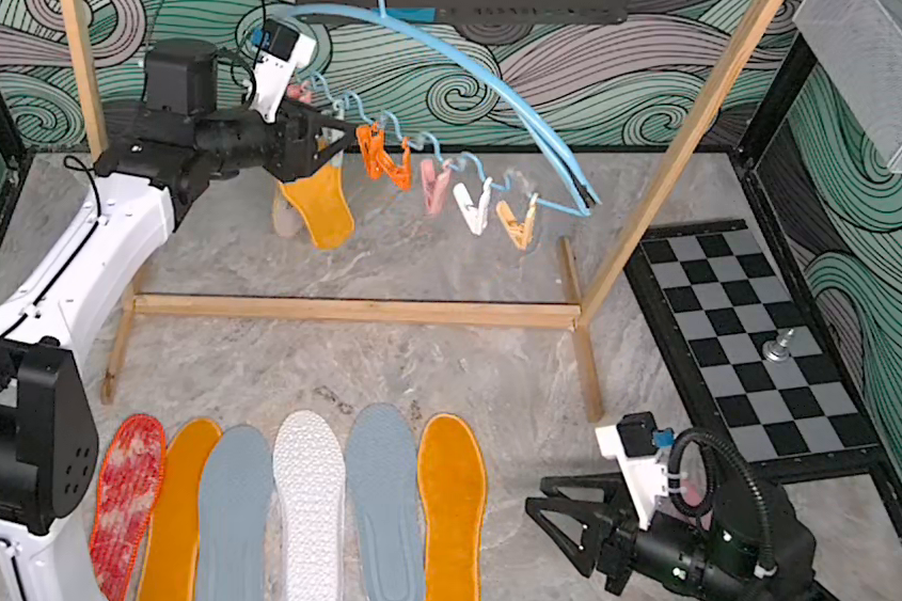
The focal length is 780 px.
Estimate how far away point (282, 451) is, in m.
0.914
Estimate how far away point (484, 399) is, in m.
0.970
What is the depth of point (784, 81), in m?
1.151
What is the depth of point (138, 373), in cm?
99.0
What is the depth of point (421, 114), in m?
1.231
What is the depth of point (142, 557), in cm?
83.9
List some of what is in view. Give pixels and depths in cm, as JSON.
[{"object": "red patterned insole", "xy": [131, 460], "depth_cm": 90.6}, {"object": "beige insole", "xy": [287, 219], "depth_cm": 99.5}, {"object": "white insole", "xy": [310, 470], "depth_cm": 89.7}, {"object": "pink microphone", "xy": [689, 484], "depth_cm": 66.8}, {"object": "black white chessboard", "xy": [760, 372], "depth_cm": 94.1}, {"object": "wooden clothes rack", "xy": [583, 320], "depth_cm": 100.4}]
